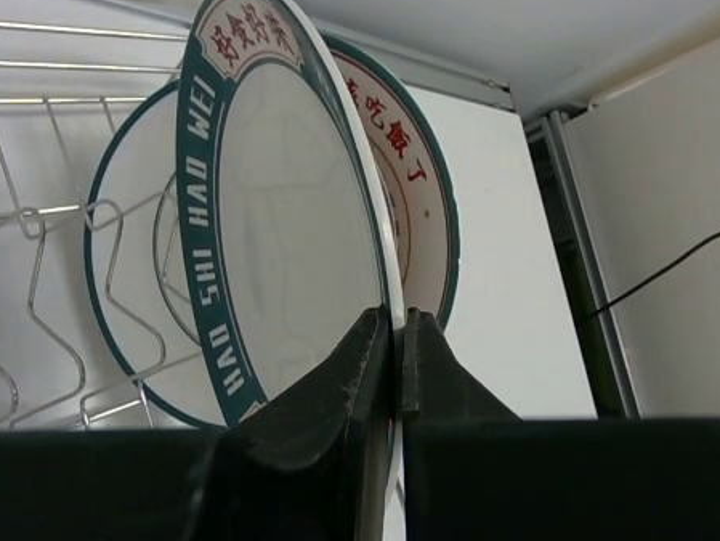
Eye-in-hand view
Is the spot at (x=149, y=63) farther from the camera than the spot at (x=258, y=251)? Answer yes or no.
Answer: yes
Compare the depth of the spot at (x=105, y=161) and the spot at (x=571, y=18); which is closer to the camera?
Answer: the spot at (x=105, y=161)
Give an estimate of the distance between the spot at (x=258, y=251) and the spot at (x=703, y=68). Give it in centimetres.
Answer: 76.2 centimeters
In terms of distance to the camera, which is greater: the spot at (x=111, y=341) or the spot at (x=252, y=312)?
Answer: the spot at (x=111, y=341)
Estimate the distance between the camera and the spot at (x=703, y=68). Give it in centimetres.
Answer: 76.0 centimeters
